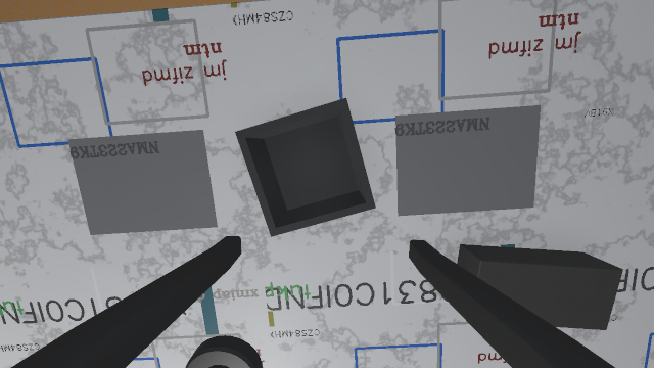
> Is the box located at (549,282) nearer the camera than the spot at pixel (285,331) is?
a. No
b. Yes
b
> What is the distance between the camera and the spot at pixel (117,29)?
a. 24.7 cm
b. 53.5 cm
a
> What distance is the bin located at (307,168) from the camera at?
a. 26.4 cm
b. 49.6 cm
a
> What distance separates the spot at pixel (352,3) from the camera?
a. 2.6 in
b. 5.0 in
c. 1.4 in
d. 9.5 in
d
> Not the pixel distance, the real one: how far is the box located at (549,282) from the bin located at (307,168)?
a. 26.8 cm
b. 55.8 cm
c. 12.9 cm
a
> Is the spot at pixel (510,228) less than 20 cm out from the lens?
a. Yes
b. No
b
